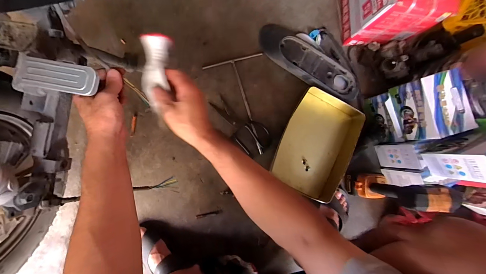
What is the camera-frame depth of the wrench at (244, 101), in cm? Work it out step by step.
Edge pixels: (260, 52), (260, 154)
True size parallel to the image plane ≈ 31.0 cm
Apparent size = 154 − 52 = 102 px
Focal length ≈ 210 px
Depth = focal length × true size / apparent size = 210 × 31.0 / 102 = 63.8 cm
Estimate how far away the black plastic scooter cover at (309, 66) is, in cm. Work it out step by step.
Edge pixels: (258, 32), (360, 91)
True size parallel to the image plane ≈ 37.0 cm
Apparent size = √((360 − 258)² + (91 − 32)²) = 118 px
Depth = focal length × true size / apparent size = 210 × 37.0 / 118 = 65.8 cm
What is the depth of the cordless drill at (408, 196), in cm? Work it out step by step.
Edge pixels: (354, 186), (462, 203)
True size parallel to the image plane ≈ 29.1 cm
Apparent size = √((462 − 354)² + (203 − 186)²) = 109 px
Depth = focal length × true size / apparent size = 210 × 29.1 / 109 = 56.1 cm
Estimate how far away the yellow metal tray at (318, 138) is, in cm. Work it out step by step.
Edge pixels: (341, 100), (296, 190)
True size parallel to the image plane ≈ 31.0 cm
Apparent size = √((341 − 296)² + (190 − 100)²) = 101 px
Depth = focal length × true size / apparent size = 210 × 31.0 / 101 = 64.5 cm
